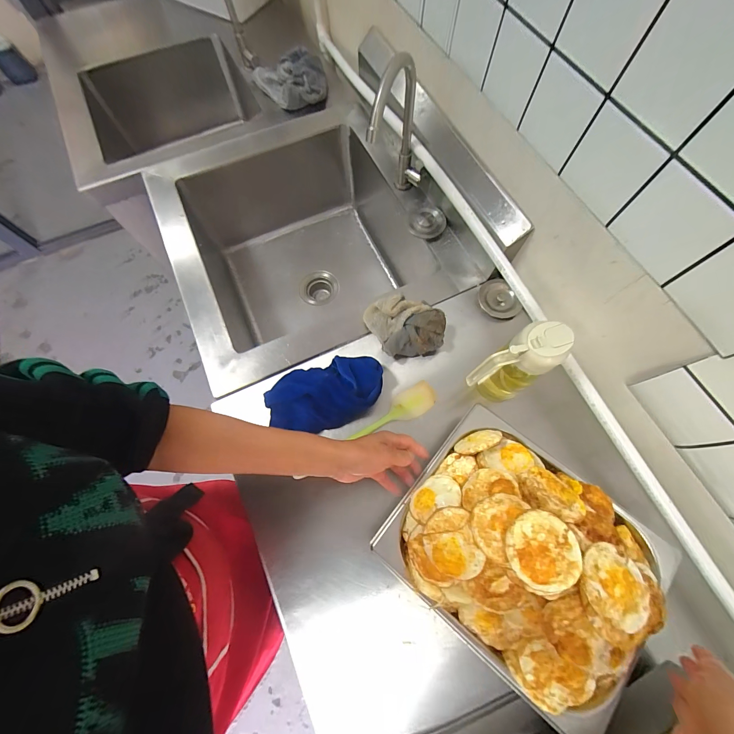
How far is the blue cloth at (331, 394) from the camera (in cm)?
51.0
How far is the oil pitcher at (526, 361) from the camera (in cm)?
46.7
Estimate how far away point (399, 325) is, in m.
0.527
